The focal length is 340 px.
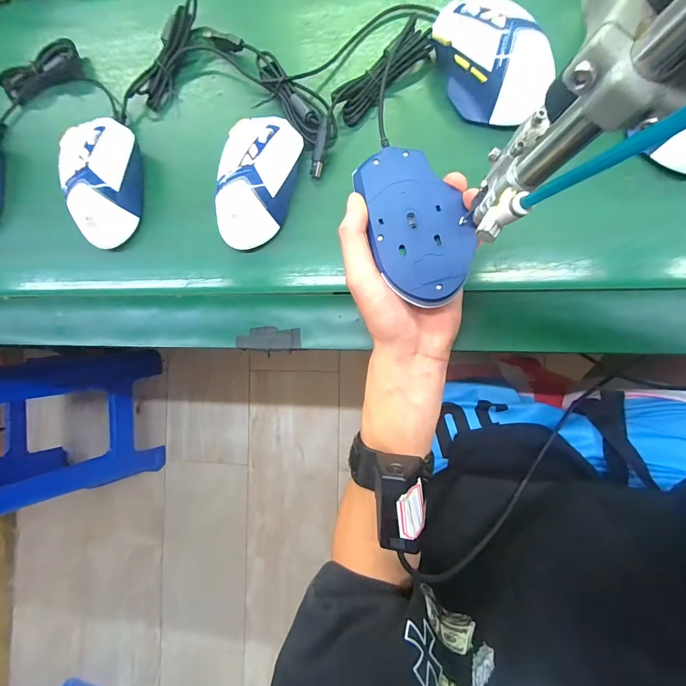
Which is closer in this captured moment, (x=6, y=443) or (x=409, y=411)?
(x=409, y=411)

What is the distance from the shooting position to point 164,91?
361 millimetres

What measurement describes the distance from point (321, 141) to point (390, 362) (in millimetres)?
216

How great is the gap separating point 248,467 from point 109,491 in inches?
19.82

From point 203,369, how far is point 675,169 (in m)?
1.179

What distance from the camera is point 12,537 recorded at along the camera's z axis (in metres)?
1.364

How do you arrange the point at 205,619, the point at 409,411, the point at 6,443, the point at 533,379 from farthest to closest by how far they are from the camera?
the point at 205,619, the point at 6,443, the point at 533,379, the point at 409,411

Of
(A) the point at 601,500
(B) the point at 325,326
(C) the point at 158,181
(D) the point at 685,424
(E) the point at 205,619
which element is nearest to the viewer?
(B) the point at 325,326

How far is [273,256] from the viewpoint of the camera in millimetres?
333

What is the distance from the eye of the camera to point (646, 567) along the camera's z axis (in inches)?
9.98

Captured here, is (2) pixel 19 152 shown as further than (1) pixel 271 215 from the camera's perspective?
Yes

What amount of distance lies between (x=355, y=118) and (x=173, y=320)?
0.867 ft

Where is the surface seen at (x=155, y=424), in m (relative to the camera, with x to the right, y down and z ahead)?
(-0.655, 0.284, 1.178)

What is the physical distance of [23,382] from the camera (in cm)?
85.4

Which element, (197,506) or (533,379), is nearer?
(533,379)

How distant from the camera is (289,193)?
319mm

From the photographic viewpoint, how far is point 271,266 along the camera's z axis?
334 mm

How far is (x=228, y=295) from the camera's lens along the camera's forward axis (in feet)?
1.099

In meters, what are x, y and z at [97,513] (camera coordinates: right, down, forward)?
(-0.891, 0.619, 1.220)

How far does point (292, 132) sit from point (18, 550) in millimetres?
1926

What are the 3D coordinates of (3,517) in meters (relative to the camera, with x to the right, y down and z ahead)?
(-1.481, 0.763, 1.471)

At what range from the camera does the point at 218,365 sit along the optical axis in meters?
1.148

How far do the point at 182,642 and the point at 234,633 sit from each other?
9.24 inches
